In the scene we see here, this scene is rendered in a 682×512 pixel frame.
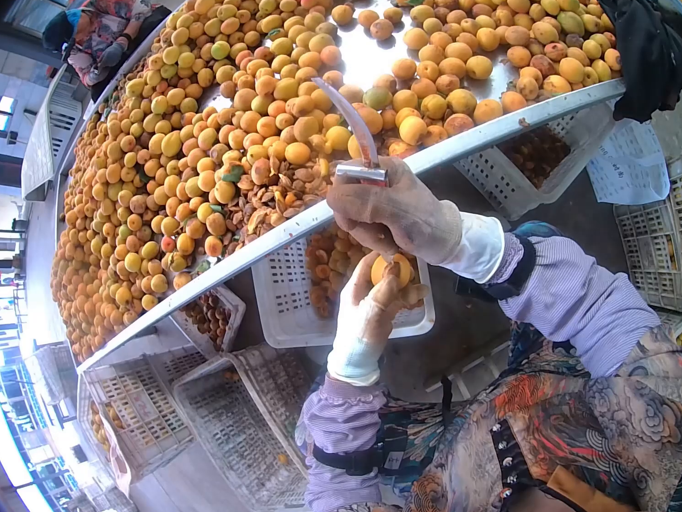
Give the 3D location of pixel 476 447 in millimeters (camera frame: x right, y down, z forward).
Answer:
(151, 219, 238)

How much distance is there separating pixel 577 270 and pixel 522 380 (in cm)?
18.5

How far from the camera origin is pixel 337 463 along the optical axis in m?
0.270

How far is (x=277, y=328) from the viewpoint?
60.6 centimetres

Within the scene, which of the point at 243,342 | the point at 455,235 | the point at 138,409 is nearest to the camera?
the point at 455,235

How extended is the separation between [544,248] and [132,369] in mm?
1047

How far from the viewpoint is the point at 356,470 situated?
269 mm

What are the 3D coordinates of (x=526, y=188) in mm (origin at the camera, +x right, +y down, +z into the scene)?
(346, -130, 433)

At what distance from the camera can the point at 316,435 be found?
0.935 ft

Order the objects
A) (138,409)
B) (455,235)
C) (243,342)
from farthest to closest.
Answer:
(243,342) → (138,409) → (455,235)

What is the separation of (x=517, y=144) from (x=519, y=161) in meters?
0.054

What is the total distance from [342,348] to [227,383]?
0.820 meters

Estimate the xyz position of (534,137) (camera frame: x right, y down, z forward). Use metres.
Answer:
(0.527, -0.332, 0.588)

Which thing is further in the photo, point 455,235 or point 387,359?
point 387,359

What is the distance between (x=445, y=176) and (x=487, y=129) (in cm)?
47.7

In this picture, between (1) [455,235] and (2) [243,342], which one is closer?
(1) [455,235]

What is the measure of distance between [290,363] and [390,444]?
574 millimetres

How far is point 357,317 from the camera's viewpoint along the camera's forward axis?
28.6cm

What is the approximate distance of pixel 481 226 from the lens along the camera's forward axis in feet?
0.712

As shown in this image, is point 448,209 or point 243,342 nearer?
point 448,209

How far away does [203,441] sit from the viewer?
0.657m

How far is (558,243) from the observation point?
216 mm

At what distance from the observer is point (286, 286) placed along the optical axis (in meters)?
0.693
